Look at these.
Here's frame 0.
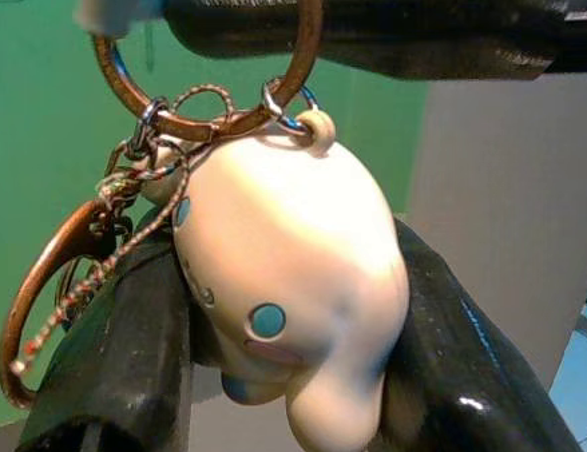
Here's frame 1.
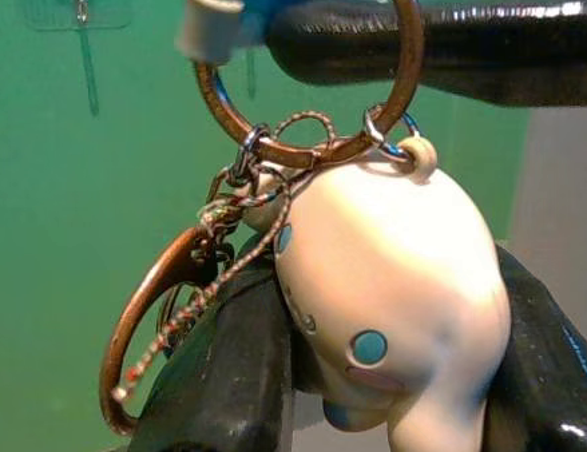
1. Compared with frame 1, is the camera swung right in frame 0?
yes
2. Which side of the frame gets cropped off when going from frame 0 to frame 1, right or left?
right
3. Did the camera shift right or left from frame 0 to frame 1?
left
